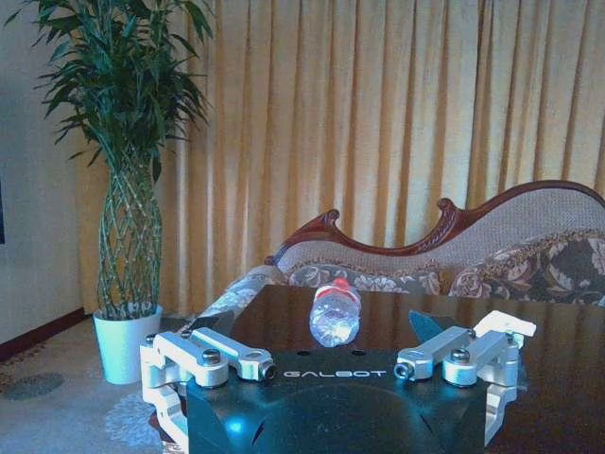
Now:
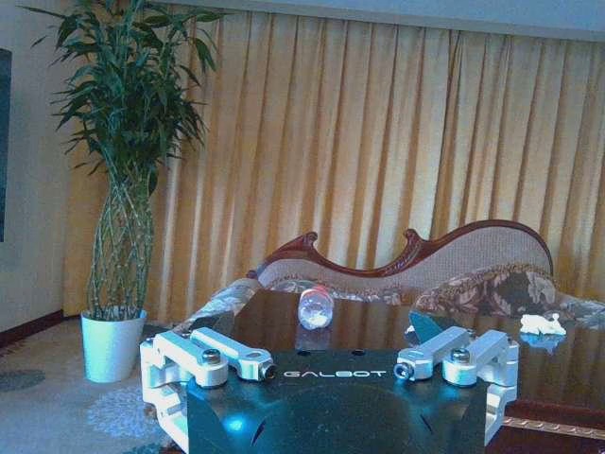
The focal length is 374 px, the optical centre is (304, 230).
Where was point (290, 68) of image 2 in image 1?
[297, 29]
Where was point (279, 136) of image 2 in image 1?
[290, 107]
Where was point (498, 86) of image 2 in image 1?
[539, 25]
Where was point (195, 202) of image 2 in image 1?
[206, 187]
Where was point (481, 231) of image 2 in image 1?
[528, 195]
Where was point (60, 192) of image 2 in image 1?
[67, 187]
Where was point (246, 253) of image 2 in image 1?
[264, 237]
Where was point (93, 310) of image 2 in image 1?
[105, 309]
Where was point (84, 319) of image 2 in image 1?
[96, 319]
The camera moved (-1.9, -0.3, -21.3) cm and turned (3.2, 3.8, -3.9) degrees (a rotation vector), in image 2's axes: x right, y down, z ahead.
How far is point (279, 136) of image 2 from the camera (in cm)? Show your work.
In image 1: (290, 107)
Lens distortion: small
Corrected for the turn = (290, 107) rotated by (-3.2, -3.8, 3.9) degrees = (273, 128)
Disparity in y = 128 - 136 = -8 px, too small to triangulate
Depth ≈ 264.8 cm
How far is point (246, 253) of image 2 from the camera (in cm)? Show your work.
In image 1: (264, 237)
Lens distortion: small
Corrected for the turn = (264, 237) rotated by (-3.2, -3.8, 3.9) degrees = (237, 254)
Disparity in x = 237 - 246 = -9 px, too small to triangulate
Depth ≈ 272.2 cm
